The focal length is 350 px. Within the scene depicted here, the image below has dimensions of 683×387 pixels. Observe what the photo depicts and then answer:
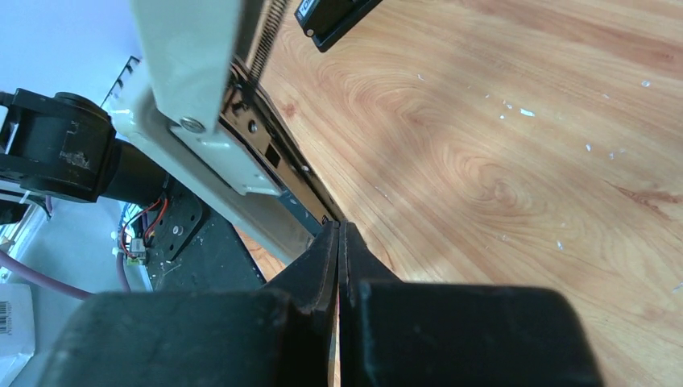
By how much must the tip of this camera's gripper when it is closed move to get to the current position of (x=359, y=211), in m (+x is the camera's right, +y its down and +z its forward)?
(0.016, -0.003, 0.100)

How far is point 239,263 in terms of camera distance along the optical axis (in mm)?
303

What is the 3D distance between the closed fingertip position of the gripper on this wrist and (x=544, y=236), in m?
0.115

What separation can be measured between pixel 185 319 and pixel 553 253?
0.193 meters

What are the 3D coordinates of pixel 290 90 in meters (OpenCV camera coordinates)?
(-0.045, -0.096, 0.328)

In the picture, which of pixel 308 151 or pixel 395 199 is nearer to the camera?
pixel 395 199

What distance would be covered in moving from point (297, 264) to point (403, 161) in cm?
15.9

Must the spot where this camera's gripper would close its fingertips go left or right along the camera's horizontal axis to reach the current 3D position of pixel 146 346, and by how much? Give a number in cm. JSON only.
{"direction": "left", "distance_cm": 1.7}

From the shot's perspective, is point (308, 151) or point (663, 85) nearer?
point (663, 85)

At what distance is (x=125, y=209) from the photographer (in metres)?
0.442

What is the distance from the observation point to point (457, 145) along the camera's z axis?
0.222m

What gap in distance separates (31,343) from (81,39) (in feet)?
1.493

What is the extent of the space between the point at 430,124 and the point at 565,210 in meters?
0.097

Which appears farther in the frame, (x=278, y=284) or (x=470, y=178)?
(x=470, y=178)

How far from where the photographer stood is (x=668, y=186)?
0.521 feet

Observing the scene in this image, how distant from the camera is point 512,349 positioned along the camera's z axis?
1.19 inches

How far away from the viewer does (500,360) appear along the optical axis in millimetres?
30

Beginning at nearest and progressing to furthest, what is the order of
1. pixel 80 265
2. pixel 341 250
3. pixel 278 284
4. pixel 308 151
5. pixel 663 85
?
1. pixel 278 284
2. pixel 341 250
3. pixel 663 85
4. pixel 308 151
5. pixel 80 265

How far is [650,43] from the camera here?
177mm

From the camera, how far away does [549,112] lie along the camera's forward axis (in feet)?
0.642

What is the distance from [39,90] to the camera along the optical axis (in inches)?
21.27

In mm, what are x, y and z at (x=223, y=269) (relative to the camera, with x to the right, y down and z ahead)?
(-103, 70, 311)

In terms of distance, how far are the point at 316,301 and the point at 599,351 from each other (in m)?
0.161

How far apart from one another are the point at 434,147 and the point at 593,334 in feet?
0.431

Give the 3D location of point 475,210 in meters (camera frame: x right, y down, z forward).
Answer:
(0.082, 0.011, 0.205)

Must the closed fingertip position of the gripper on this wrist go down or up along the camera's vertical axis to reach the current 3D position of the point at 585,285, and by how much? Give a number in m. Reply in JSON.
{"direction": "down", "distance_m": 0.028}

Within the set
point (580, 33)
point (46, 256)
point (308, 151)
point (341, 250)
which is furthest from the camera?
point (46, 256)
